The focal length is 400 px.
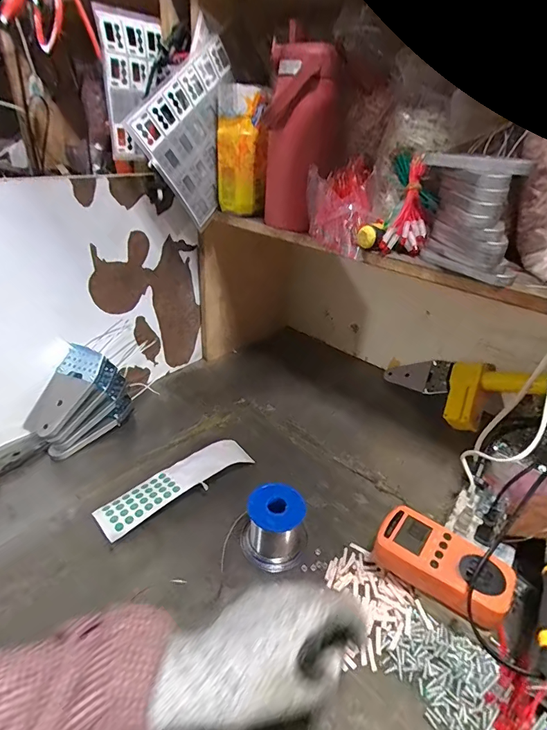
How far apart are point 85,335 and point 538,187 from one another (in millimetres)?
628

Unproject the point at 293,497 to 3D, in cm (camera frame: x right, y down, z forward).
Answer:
(2.4, 15.4, 46.5)

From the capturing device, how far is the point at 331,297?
0.867 meters

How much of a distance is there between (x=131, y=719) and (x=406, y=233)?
502 millimetres

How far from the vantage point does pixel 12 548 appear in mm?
450

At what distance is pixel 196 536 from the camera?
48.2cm

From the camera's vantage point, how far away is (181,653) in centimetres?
27.2

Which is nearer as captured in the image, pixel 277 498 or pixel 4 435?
pixel 277 498

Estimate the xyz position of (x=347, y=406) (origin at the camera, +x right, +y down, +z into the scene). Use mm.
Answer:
(136, 77, 738)

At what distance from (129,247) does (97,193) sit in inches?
3.42

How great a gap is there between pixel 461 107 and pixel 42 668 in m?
0.616

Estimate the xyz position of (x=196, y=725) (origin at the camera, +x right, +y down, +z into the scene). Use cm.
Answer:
(-4.9, 22.7, 25.3)

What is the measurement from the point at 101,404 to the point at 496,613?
54.7 centimetres

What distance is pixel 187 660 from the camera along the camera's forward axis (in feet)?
0.885

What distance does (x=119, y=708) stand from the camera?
9.38 inches

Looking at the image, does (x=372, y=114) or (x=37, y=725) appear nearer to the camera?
(x=37, y=725)

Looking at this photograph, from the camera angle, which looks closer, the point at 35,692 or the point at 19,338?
the point at 35,692

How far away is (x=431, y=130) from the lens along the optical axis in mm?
472

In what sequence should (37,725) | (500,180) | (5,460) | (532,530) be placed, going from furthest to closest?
(5,460)
(532,530)
(500,180)
(37,725)

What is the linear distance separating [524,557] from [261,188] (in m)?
0.594

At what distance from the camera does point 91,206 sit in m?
0.557

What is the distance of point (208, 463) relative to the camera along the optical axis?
54.7cm

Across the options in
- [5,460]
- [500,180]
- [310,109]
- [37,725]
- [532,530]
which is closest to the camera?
[37,725]
